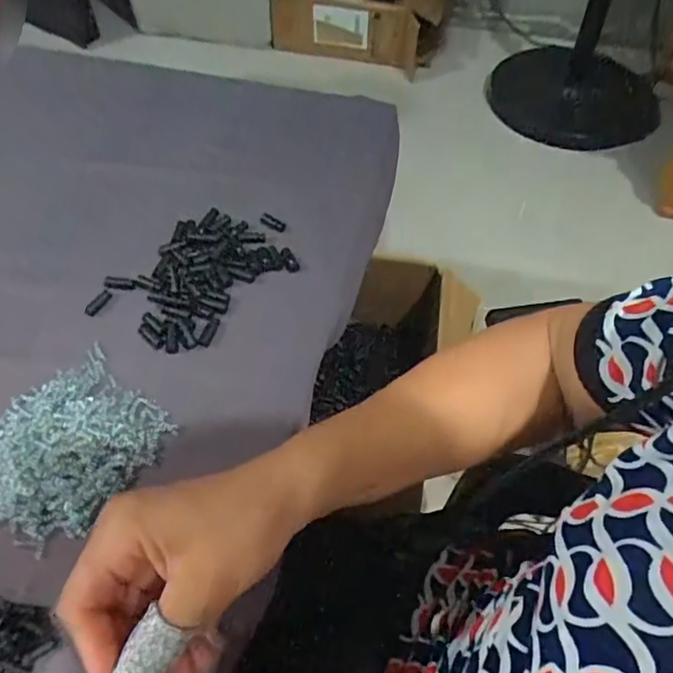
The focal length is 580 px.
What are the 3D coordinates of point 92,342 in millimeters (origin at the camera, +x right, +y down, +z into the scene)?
(-192, 5, 459)

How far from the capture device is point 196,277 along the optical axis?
19.55 inches

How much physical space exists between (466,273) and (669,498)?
1124 millimetres

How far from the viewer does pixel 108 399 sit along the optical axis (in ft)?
1.381

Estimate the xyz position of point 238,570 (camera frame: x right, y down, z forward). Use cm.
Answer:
(-4.5, 10.7, 26.7)

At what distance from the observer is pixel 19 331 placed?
466 millimetres

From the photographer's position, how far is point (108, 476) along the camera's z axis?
0.390 metres

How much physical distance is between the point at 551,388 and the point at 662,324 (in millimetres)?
84

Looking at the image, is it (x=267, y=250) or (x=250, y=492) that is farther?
(x=267, y=250)

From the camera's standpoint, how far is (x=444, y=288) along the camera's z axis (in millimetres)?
1043

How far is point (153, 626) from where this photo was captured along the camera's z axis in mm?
254

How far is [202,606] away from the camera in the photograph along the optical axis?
25.9cm

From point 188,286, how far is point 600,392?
12.79 inches

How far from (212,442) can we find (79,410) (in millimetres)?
94

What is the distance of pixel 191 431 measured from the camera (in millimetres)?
425

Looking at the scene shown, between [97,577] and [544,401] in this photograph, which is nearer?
[97,577]

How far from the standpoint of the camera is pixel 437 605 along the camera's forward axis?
0.415 m

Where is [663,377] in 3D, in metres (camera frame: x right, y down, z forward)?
(0.157, 0.020, 0.280)

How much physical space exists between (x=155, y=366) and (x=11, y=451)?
11.4cm

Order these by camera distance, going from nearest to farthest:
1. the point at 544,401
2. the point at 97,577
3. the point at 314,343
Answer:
1. the point at 97,577
2. the point at 544,401
3. the point at 314,343

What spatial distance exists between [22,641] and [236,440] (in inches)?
6.76

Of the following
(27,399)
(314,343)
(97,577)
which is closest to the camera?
(97,577)
